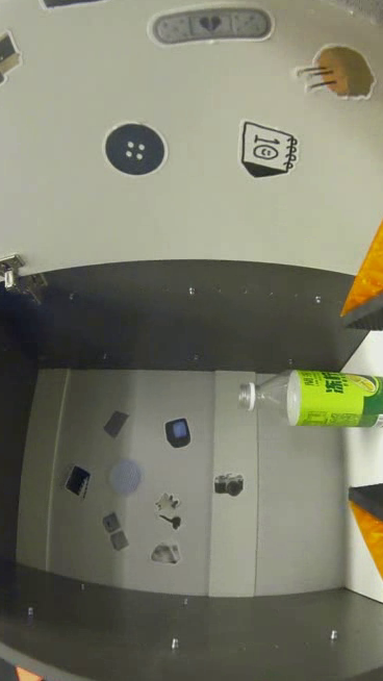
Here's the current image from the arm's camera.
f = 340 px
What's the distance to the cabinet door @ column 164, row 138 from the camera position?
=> The cabinet door @ column 164, row 138 appears at a camera distance of 21.2 cm.
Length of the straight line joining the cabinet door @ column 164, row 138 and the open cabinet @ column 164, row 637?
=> The distance from the cabinet door @ column 164, row 138 to the open cabinet @ column 164, row 637 is 42.3 cm.
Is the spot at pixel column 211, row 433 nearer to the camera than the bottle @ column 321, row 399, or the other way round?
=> Weighing the bottle @ column 321, row 399 against the spot at pixel column 211, row 433 for camera distance, the nearer is the bottle @ column 321, row 399.
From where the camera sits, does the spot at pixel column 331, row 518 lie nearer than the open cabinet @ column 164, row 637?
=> No
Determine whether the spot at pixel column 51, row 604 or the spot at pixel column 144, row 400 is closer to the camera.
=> Of the spot at pixel column 51, row 604 and the spot at pixel column 144, row 400, the one in front from the camera's view is the spot at pixel column 51, row 604.
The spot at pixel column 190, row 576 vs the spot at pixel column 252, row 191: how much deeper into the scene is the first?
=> With the spot at pixel column 252, row 191 set to zero depth, the spot at pixel column 190, row 576 sits at 13.9 cm.
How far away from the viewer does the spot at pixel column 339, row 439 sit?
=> The spot at pixel column 339, row 439 lies at roughly 47.8 cm from the camera.
